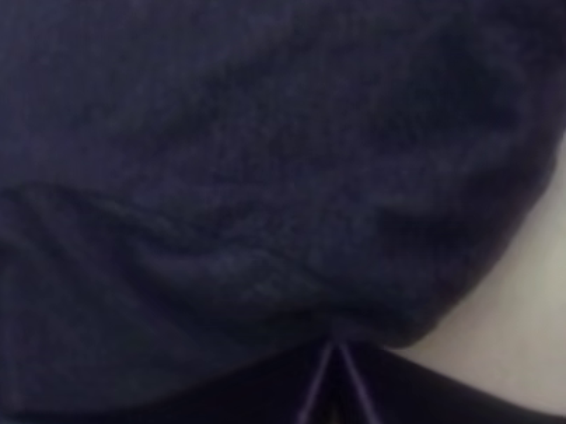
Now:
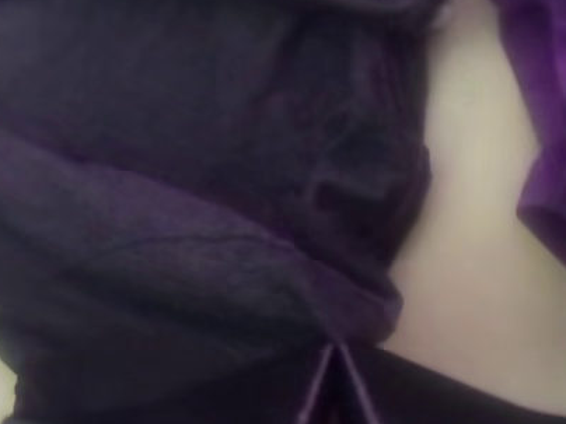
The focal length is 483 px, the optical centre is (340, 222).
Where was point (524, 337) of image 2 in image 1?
out of view
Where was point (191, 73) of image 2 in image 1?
out of view
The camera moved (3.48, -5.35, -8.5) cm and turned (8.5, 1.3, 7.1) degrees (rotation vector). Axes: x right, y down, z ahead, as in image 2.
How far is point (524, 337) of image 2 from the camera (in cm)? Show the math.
Same point in image 1: out of view, so can't triangulate
Depth: about 19.0 cm
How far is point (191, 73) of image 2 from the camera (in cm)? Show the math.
Same point in image 1: out of view, so can't triangulate
Depth: about 21.8 cm
